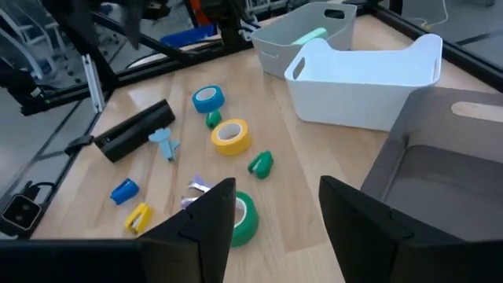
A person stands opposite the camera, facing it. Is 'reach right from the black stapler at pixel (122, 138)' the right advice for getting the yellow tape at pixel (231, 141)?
no
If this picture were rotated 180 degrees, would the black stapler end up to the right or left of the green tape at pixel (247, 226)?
right
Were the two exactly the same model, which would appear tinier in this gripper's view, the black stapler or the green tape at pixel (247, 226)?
the black stapler
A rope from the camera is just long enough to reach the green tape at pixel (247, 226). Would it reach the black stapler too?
no
